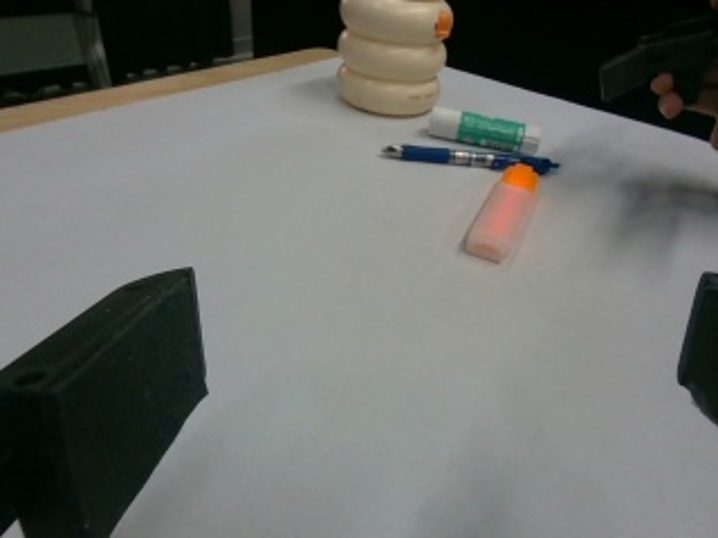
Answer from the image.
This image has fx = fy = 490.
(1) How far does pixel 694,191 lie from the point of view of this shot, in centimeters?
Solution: 39.6 centimeters
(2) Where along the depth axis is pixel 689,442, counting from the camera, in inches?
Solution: 7.5 inches
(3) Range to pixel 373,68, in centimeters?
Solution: 43.8 centimeters
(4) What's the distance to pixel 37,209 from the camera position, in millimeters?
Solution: 288 millimeters
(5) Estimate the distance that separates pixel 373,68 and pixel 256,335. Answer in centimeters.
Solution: 30.7 centimeters
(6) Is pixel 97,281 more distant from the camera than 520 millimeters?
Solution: no
